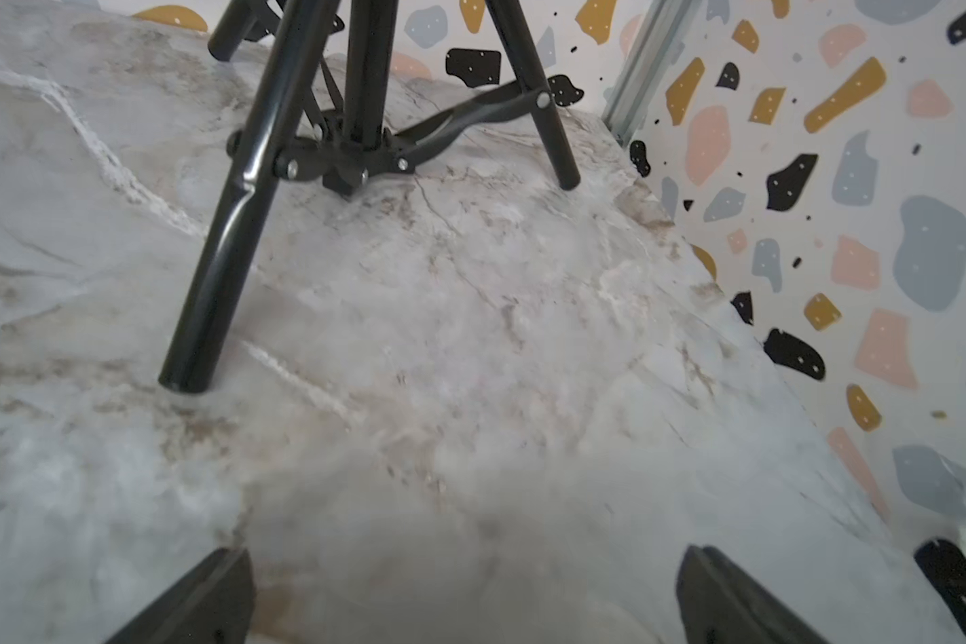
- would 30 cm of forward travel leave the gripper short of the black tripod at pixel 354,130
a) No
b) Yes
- a
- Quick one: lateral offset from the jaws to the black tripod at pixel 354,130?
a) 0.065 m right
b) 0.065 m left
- b
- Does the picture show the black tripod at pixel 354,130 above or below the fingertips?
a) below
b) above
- b
